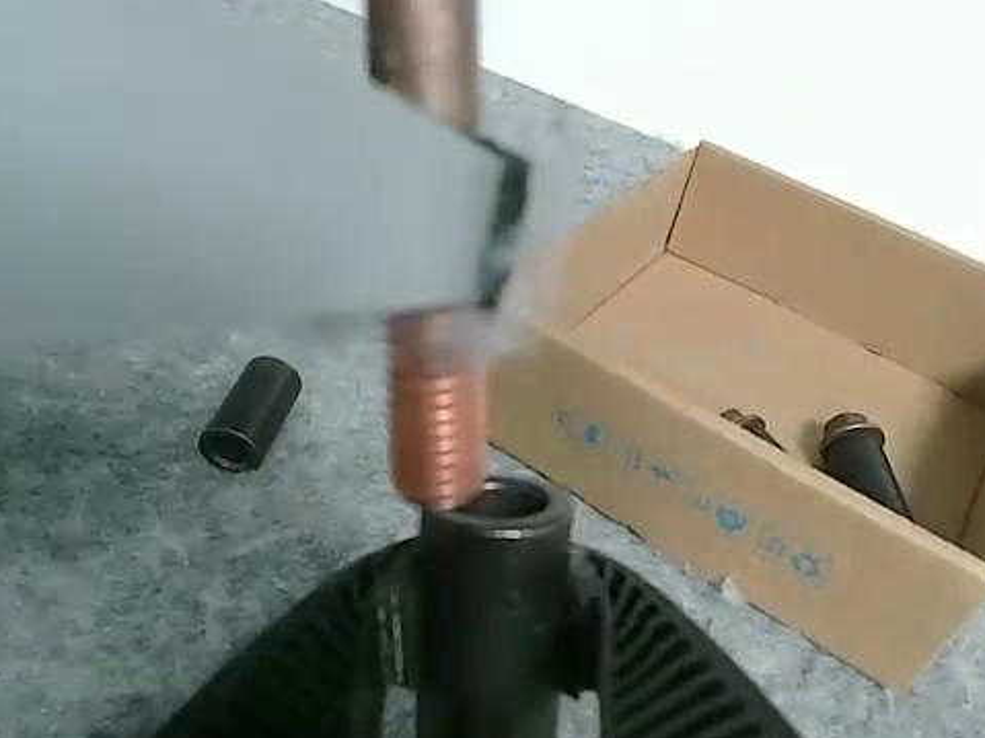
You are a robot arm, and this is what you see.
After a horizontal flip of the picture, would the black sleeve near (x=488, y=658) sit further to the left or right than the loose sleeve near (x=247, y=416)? left
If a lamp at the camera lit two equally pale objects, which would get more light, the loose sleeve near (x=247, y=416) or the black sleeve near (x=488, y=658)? the black sleeve
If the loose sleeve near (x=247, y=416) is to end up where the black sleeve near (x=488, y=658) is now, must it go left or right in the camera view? right
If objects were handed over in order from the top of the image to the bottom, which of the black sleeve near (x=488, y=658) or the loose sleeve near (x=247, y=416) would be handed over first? the loose sleeve
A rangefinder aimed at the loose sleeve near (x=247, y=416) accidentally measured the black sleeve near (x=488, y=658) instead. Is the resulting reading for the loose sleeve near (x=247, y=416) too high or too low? too low
